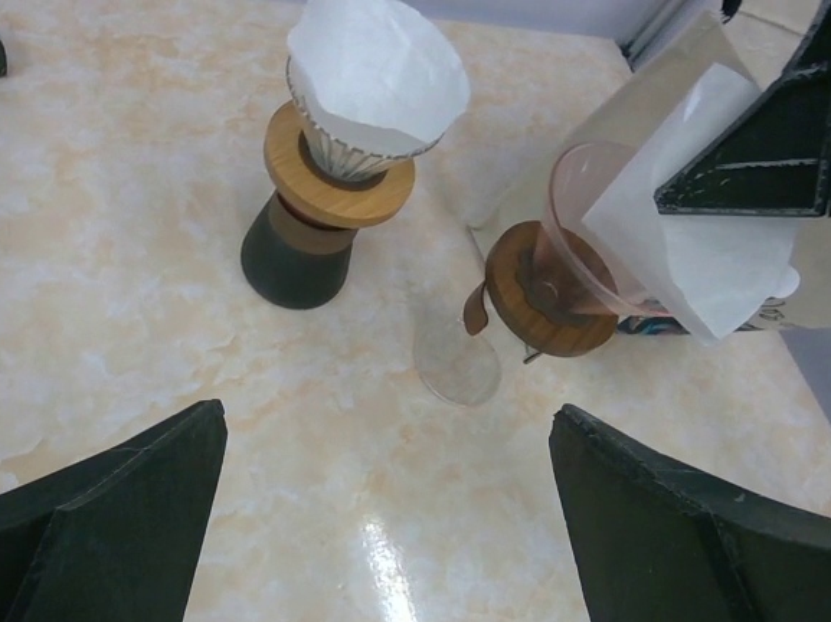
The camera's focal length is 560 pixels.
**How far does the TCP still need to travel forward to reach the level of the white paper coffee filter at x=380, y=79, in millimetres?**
Close to 207 millimetres.

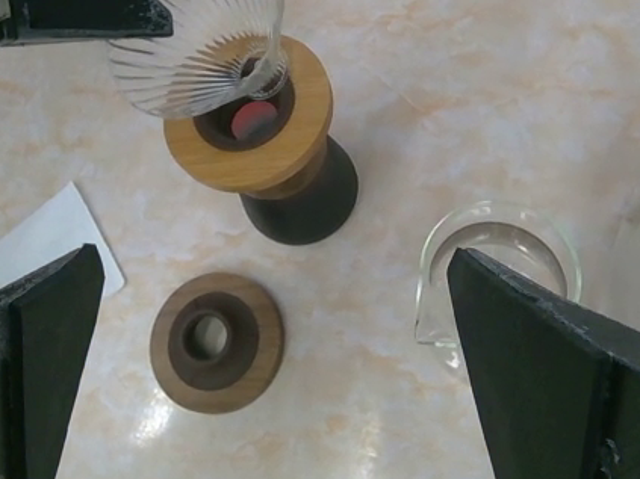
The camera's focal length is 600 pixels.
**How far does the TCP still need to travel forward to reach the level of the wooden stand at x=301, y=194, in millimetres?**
Close to 167 millimetres.

